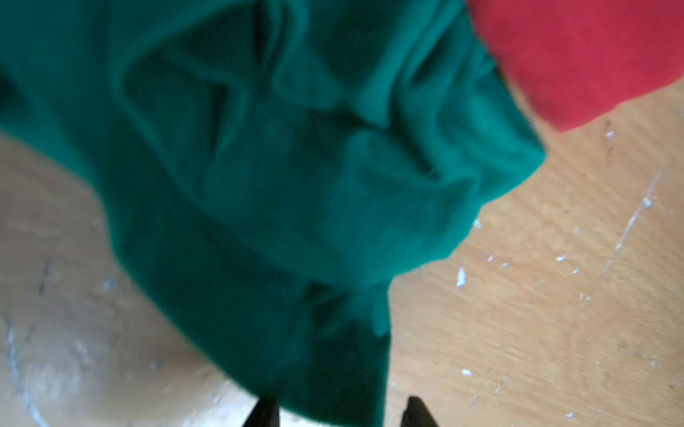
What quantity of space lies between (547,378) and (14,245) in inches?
8.08

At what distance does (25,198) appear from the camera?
0.264 feet

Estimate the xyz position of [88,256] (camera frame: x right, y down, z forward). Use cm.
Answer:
(-6.6, 1.1, 8.7)

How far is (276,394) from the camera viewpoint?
0.097 m

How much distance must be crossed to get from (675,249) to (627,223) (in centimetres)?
4.6

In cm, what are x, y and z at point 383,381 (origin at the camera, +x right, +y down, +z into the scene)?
(1.2, 4.8, 10.7)

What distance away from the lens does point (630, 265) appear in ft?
0.598

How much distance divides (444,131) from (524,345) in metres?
0.120

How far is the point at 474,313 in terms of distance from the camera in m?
0.144

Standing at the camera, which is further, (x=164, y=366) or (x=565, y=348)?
(x=565, y=348)

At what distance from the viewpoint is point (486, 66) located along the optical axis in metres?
0.078

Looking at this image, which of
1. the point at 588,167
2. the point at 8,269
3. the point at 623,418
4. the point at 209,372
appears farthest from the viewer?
the point at 623,418

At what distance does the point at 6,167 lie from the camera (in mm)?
78

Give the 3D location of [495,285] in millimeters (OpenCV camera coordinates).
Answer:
(63, 28, 147)

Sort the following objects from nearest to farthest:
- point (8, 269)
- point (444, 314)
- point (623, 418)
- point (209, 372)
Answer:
point (8, 269) → point (209, 372) → point (444, 314) → point (623, 418)

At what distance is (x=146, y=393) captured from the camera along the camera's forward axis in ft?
0.316

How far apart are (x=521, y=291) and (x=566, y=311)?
3.3 cm

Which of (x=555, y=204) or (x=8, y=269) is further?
(x=555, y=204)

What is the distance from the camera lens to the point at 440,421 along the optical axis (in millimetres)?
143

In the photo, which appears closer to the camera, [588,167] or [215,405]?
[215,405]

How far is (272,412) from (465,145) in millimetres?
78

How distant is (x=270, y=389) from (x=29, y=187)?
77mm

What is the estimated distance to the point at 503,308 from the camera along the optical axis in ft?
0.492
